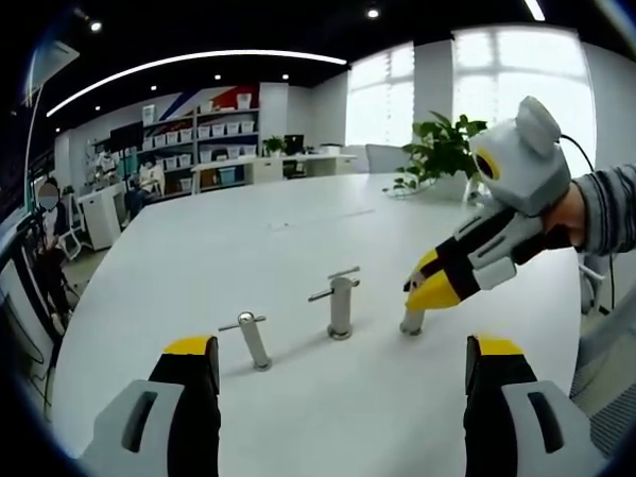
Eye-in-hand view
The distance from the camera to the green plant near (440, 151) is 72 centimetres.
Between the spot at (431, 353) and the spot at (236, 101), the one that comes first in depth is the spot at (431, 353).
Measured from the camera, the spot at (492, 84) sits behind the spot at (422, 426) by 138 centimetres.
